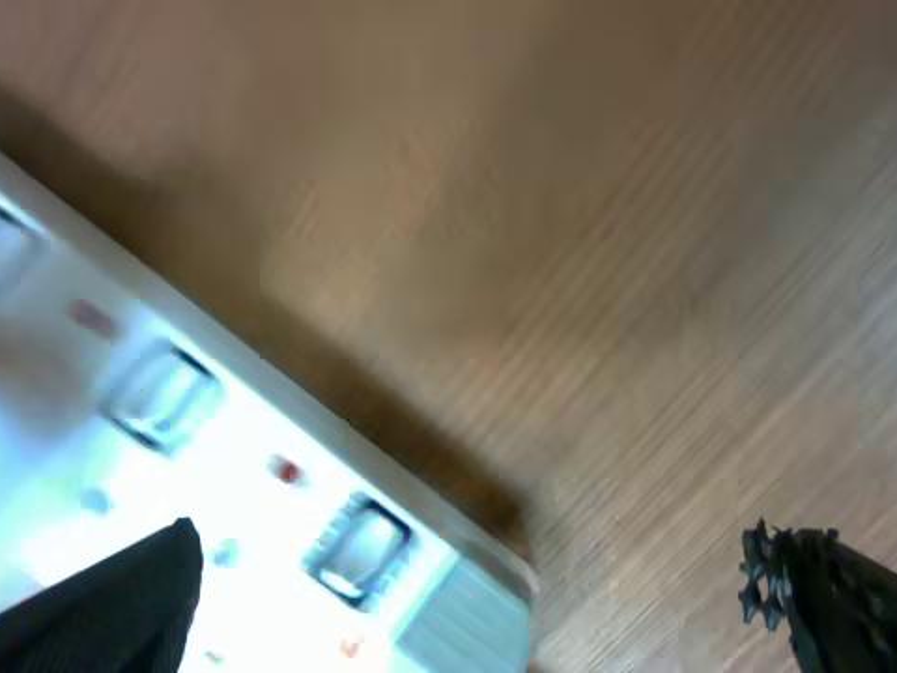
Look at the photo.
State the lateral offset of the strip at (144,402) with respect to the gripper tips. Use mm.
About 77 mm to the left, I think.
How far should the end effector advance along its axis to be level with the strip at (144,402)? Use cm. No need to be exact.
Something like 4 cm.
